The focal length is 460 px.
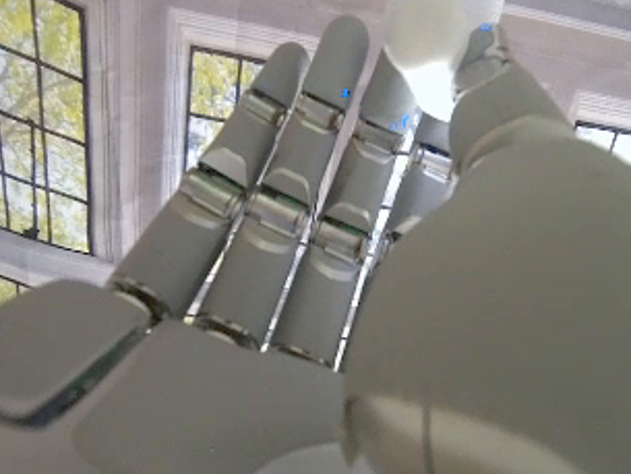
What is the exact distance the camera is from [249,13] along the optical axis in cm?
50.5

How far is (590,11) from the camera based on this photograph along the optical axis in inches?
20.24

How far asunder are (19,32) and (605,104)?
672 mm

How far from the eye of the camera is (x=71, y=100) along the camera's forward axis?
540 millimetres

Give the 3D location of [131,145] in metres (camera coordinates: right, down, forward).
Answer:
(-0.219, -0.100, 0.556)

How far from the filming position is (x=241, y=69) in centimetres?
52.3

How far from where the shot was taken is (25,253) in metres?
0.619

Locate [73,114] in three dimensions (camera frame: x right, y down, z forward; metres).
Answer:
(-0.282, -0.131, 0.547)

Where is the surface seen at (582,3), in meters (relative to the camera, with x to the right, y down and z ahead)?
(0.296, -0.239, 0.511)

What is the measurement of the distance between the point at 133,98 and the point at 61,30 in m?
0.095

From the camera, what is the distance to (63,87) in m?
0.536

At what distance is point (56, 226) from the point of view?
59.9 centimetres

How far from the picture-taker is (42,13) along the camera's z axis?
50.7 centimetres

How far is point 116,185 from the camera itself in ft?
1.885
